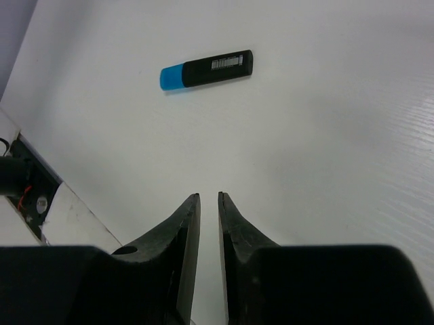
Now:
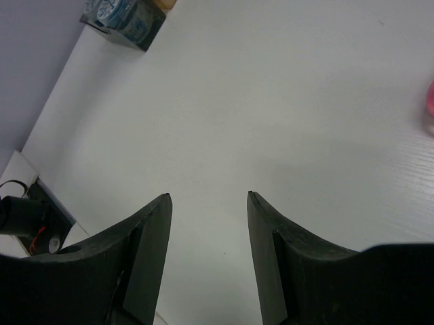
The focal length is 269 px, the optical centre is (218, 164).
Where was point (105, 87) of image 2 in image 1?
[82, 31]
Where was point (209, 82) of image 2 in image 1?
[199, 26]
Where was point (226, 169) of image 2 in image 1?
[217, 131]
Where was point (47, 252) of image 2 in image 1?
[35, 211]
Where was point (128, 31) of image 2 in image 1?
out of view
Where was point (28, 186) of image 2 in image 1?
[10, 143]
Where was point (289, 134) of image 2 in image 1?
[290, 92]
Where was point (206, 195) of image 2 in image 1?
[195, 160]
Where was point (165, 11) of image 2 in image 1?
out of view
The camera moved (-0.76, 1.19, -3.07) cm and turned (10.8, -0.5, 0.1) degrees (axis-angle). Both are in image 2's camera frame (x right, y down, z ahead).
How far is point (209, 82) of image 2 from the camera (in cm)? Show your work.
In image 1: (199, 26)
Lens distortion: small
Corrected for the turn = (199, 26) rotated by (-10.8, 0.5, -0.1) degrees = (202, 85)
Disparity in x = 202 - 209 = -7 px, too small to triangulate
Estimated depth ~ 34.6 cm
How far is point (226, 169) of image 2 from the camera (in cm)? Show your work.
In image 1: (217, 131)
Lens distortion: small
Corrected for the turn = (217, 131) rotated by (-10.8, 0.5, -0.1) degrees = (219, 182)
Disparity in y = 182 - 169 = 13 px
Pixels from centre = 182 - 164 = 18 px
Depth = (focal length * move down - pixels from centre * move ahead) / disparity = (269 * 1.19 - 18 * (-3.07)) / 13 = (320.11 - (-55.26)) / 13 = 375.37 / 13 = 28.9 cm
